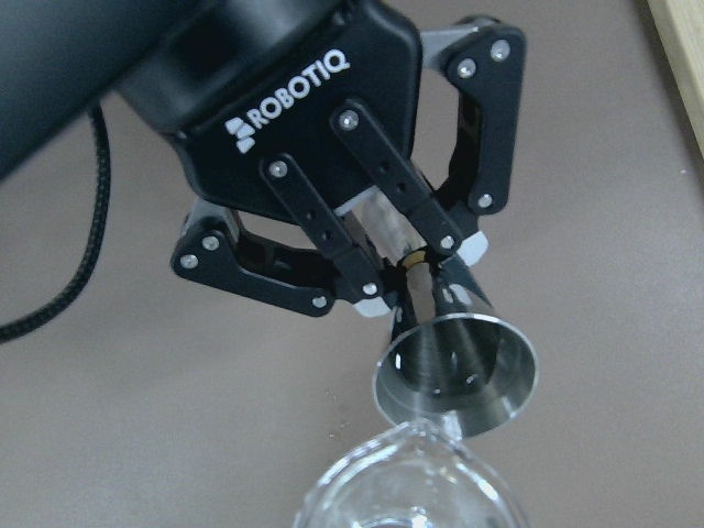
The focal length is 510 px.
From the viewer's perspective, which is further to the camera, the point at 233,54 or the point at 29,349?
the point at 29,349

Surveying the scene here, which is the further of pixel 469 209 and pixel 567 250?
pixel 567 250

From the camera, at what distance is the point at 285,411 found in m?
0.341

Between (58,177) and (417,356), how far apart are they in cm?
30.4

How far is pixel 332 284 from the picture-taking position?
0.182 m

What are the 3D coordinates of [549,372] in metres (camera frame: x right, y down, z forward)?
(0.123, 0.069, 0.319)

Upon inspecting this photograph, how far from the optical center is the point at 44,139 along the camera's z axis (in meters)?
0.089

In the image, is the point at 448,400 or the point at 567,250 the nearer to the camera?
the point at 448,400

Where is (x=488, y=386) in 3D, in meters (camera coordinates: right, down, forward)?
(0.042, 0.038, 0.157)

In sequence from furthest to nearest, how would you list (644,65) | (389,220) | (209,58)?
(644,65)
(389,220)
(209,58)

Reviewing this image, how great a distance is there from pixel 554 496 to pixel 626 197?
193 mm

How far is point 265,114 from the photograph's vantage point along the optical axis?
5.66 inches

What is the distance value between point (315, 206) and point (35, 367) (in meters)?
0.309

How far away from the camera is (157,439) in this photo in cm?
35.3

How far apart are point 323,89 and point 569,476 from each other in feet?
0.973

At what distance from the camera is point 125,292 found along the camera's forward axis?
1.142 feet

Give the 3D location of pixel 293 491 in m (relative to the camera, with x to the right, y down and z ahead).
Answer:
(-0.041, 0.155, 0.345)

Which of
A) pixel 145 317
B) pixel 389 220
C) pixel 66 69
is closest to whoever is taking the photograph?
pixel 66 69

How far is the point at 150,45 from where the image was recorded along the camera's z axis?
0.092 meters

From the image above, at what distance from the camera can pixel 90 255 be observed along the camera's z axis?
0.611ft

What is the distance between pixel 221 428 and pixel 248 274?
213mm

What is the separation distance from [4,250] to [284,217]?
29.5cm

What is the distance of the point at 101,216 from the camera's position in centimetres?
19.7
